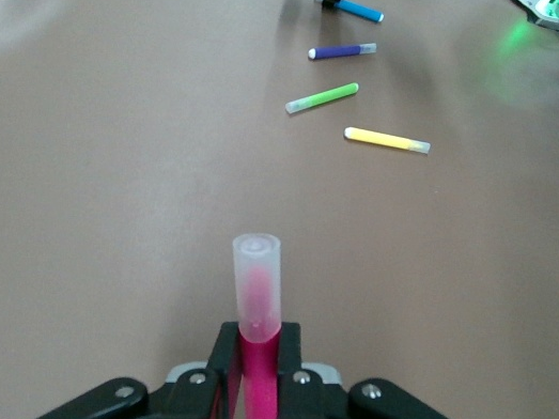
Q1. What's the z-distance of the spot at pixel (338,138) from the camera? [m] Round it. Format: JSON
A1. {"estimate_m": 0.59}

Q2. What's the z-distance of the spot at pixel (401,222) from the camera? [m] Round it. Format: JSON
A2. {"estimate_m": 0.54}

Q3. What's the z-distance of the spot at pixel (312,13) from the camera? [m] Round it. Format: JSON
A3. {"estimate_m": 0.73}

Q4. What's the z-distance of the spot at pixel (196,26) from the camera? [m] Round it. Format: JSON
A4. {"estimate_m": 0.63}

